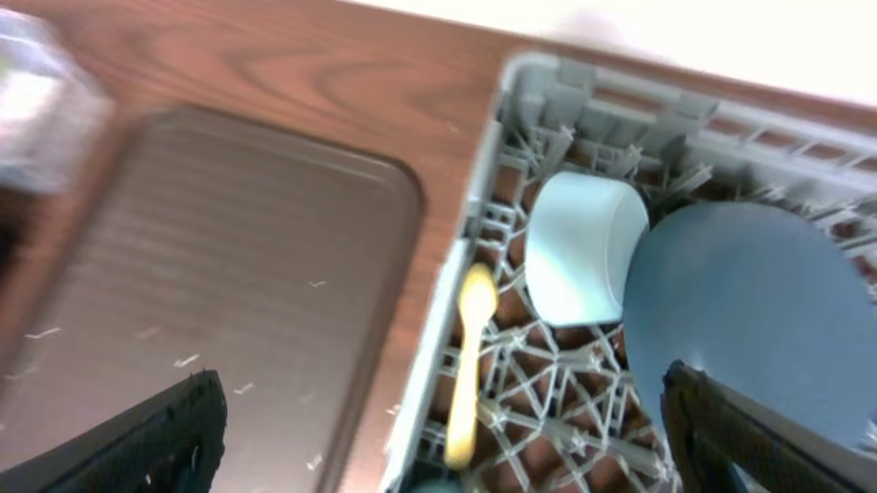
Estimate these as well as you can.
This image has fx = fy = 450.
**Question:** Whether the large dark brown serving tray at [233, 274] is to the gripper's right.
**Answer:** no

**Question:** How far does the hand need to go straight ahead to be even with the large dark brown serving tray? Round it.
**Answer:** around 28 centimetres

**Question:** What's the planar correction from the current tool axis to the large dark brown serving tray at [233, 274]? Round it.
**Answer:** left: 18 centimetres, down: 12 centimetres

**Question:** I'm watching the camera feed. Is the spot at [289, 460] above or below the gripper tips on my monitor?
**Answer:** below

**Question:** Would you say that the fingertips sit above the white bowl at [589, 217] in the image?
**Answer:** no

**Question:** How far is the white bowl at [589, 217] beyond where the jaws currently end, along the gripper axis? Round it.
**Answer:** around 20 centimetres

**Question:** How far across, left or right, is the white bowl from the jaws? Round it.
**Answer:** right: 10 centimetres

